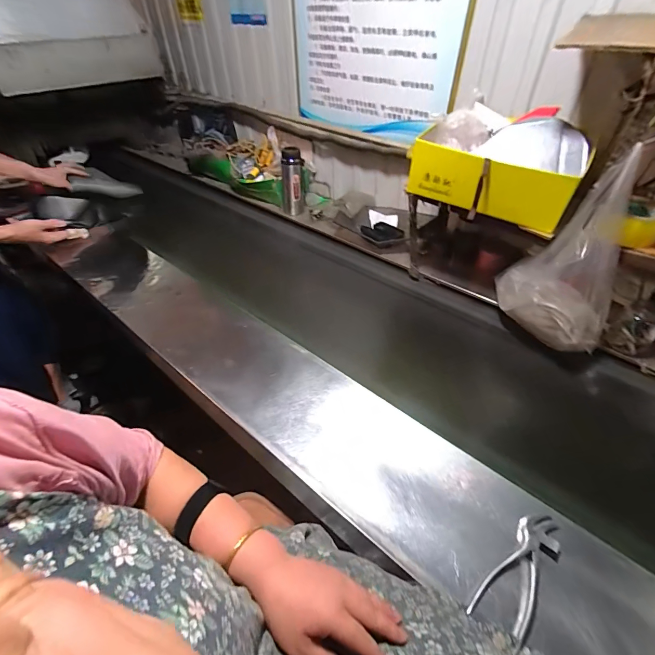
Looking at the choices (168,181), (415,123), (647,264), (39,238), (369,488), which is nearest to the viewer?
(369,488)

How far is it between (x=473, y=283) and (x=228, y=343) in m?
0.729

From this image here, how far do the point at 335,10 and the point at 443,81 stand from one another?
16.04 inches

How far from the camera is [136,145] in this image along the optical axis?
1.831 meters

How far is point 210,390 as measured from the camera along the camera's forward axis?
709 millimetres

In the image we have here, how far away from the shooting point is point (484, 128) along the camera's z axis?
865 mm

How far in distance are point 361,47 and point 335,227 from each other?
53.2 cm

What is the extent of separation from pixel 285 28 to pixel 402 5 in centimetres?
51.6

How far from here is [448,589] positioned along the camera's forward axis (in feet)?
1.550

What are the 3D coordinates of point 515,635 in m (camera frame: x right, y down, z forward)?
(0.242, 0.396, 0.443)

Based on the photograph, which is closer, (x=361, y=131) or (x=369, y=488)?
(x=369, y=488)

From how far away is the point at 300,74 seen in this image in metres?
1.274

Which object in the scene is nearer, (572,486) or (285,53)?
(572,486)

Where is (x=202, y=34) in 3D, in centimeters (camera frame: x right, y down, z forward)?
(-53.5, -125.8, 147.8)

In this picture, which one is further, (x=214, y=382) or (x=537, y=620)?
(x=214, y=382)

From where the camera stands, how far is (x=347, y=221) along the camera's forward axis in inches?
48.42

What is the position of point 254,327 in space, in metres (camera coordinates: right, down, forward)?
(-0.176, -0.001, 0.835)

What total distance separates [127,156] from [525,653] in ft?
7.548

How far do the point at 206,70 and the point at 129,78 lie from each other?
1.154 ft

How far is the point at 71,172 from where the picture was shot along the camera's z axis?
125.9cm

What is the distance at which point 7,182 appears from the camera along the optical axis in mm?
1459

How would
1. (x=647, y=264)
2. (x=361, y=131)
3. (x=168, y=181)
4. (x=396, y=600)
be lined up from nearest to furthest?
(x=396, y=600) → (x=647, y=264) → (x=361, y=131) → (x=168, y=181)

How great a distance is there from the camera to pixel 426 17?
90.1 centimetres
